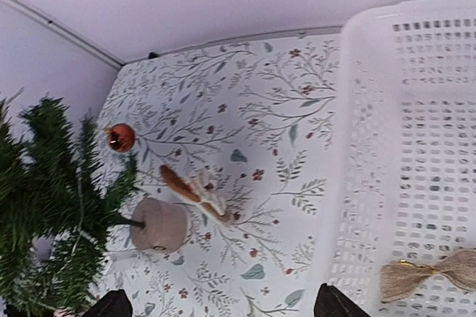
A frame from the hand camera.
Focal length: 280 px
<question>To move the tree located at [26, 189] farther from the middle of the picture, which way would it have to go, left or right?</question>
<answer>Left</answer>
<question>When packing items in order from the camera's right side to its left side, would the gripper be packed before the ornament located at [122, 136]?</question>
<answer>Yes</answer>
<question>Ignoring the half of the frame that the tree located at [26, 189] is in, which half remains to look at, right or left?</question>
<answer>Right</answer>
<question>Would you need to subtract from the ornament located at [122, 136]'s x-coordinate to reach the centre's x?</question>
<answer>No</answer>
